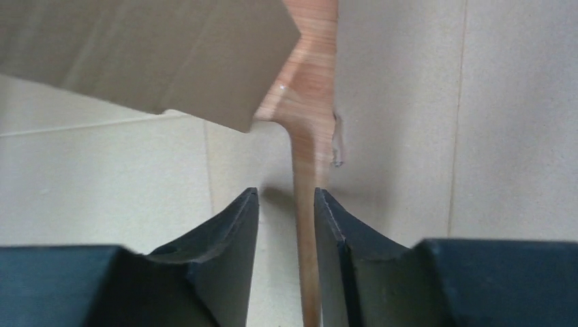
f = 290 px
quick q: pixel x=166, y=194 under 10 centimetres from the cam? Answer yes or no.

no

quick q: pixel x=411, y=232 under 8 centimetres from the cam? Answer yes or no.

no

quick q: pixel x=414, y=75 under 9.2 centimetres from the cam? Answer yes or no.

no

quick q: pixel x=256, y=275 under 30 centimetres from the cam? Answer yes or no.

yes

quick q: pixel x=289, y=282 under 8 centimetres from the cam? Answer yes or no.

no

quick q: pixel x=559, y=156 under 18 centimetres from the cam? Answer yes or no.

yes

